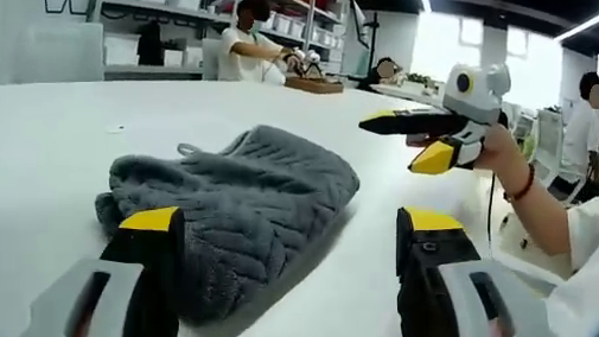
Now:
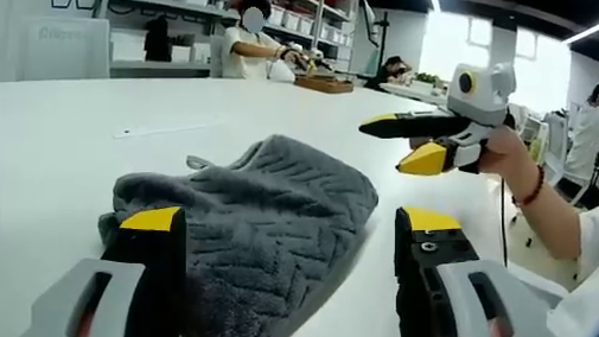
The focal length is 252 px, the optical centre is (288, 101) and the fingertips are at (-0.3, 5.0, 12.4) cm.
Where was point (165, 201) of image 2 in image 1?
[157, 181]
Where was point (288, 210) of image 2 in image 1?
[270, 187]
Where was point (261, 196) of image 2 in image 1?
[246, 175]
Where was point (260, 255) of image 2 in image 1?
[241, 222]
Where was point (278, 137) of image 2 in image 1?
[263, 127]
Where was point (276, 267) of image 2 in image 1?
[256, 233]
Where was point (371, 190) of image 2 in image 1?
[352, 173]
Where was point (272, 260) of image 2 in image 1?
[252, 227]
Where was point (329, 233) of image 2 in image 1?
[307, 207]
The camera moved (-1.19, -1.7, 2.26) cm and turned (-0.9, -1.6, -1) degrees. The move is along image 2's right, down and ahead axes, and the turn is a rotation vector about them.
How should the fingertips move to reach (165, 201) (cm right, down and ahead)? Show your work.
Match in image 1: (157, 181)
Lens distortion: too large to triangulate
Estimated depth ≈ 17.9 cm
Right of the camera ≈ -10.2 cm
Down from the camera ≈ 8.3 cm
From the fingertips = (right, down, depth) − fingertips = (-10.2, 8.3, 17.9) − (-0.3, 5.0, 12.4) = (-9.9, 3.3, 5.5) cm
Between the fingers? no
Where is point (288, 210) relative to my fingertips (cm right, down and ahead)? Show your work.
Match in image 1: (270, 187)
Lens distortion: too large to triangulate
Estimated depth ≈ 20.0 cm
Right of the camera ≈ 0.0 cm
Down from the camera ≈ 9.2 cm
From the fingertips = (right, down, depth) − fingertips = (0.0, 9.2, 20.0) − (-0.3, 5.0, 12.4) = (0.3, 4.2, 7.6) cm
Between the fingers? no
